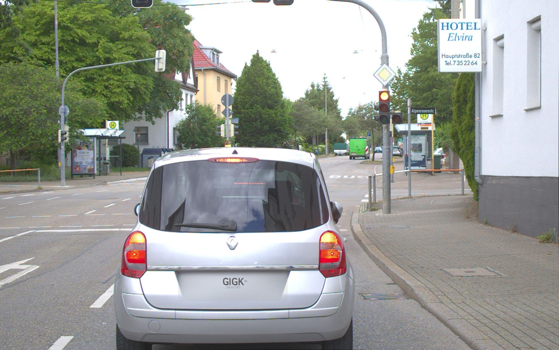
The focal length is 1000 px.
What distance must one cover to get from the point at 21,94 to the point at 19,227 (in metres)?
31.4

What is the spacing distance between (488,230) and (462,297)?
8.07m

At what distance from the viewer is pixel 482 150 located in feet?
64.6

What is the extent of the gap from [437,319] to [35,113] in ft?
149

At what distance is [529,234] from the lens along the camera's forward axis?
16.7 m

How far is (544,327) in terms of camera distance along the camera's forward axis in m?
8.45

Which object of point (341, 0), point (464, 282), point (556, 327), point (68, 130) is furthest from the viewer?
point (68, 130)

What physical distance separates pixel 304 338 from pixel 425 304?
13.0 feet

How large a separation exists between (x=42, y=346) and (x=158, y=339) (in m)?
1.94

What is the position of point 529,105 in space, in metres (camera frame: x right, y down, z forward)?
(4.18, -1.09, 16.54)

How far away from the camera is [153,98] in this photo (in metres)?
68.7

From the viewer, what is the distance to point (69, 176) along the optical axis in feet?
181

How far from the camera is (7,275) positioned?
42.2ft

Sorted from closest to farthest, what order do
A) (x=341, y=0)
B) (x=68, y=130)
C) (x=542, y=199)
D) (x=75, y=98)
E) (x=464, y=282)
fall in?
(x=464, y=282) → (x=542, y=199) → (x=341, y=0) → (x=68, y=130) → (x=75, y=98)

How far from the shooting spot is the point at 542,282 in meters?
11.1

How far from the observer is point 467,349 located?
7937 millimetres

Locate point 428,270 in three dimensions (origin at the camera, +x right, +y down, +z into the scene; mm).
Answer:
(1863, 1215, 12345)

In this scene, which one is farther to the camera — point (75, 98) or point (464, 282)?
point (75, 98)

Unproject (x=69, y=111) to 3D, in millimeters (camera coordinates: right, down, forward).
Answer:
(-10894, -3098, 52085)

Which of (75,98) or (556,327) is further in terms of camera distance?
(75,98)

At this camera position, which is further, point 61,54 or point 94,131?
point 61,54

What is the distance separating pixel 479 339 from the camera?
8062 mm

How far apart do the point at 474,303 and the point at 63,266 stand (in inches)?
240
